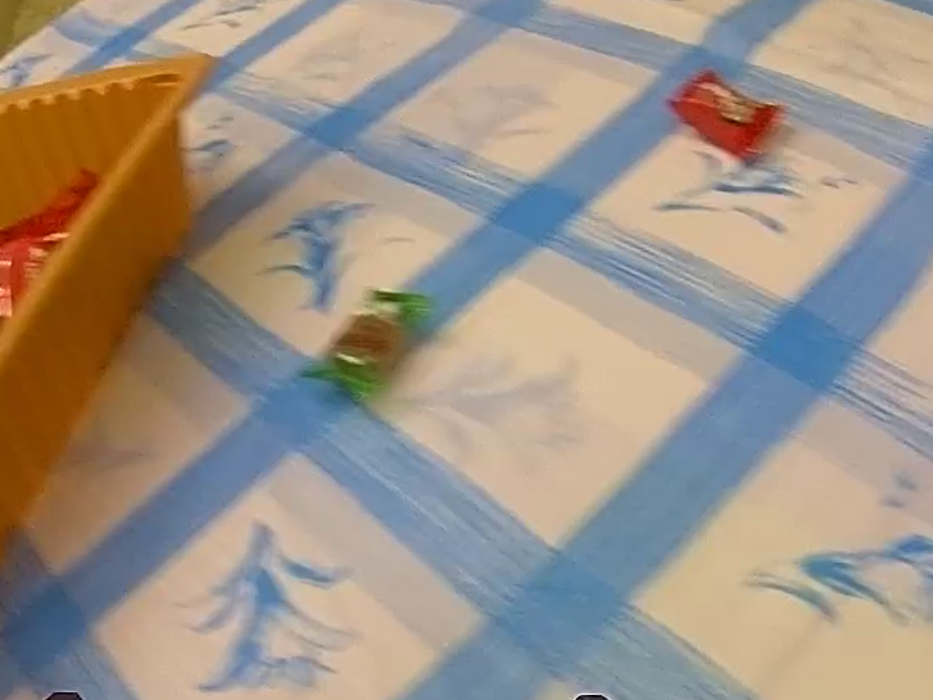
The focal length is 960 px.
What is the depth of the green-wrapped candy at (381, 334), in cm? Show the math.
Physical size ~ 4.1 cm
Edges: (339, 390), (414, 292)
Apparent size = sqrt((414 - 339)**2 + (390 - 292)**2) = 123 px
Distance from the camera = focal length * physical size / apparent size = 960 * 4.1 / 123 = 32.0 cm
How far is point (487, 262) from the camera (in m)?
0.33
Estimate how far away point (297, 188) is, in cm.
39.3
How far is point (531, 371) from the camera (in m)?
0.29
